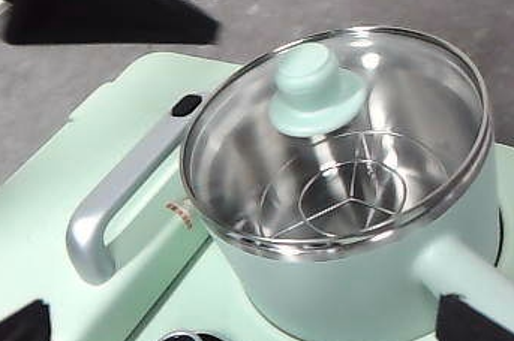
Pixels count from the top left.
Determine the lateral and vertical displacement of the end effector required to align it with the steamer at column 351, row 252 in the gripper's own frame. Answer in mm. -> right: 47 millimeters and down: 73 millimeters
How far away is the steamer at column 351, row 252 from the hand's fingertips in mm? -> about 177 millimeters
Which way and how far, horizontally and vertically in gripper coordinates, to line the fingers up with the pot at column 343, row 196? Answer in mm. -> right: 54 millimeters and down: 80 millimeters
